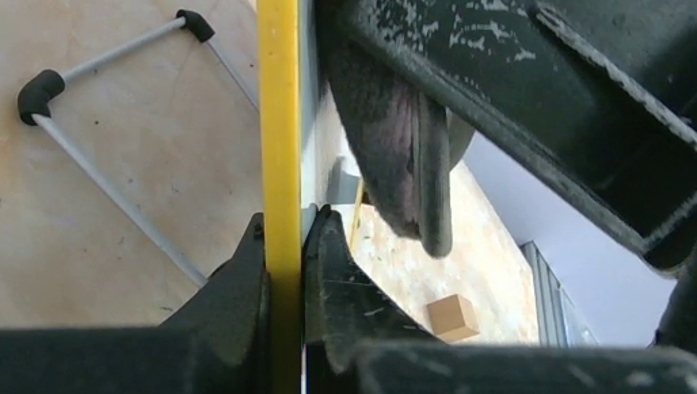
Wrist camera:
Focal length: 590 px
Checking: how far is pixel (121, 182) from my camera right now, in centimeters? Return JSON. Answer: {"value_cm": 23.9}
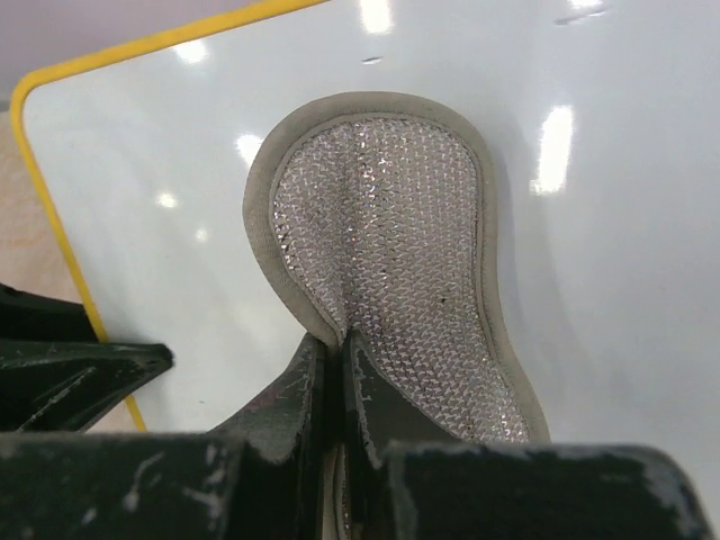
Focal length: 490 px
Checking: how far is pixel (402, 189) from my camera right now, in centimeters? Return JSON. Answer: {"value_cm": 14.5}
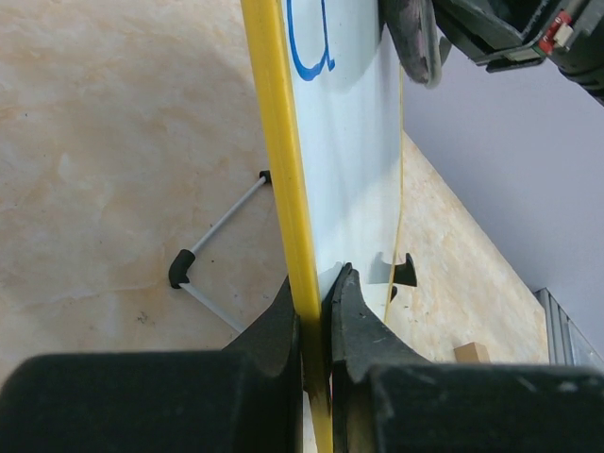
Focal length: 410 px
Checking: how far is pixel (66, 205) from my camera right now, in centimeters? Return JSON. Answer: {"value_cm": 23.6}
